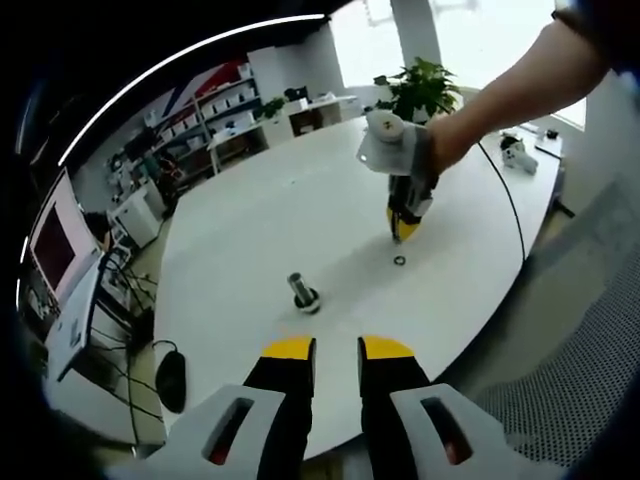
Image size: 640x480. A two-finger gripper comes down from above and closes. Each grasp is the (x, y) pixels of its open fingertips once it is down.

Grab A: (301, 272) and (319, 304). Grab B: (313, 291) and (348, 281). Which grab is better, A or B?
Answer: A

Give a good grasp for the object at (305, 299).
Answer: [[289, 300], [315, 285]]

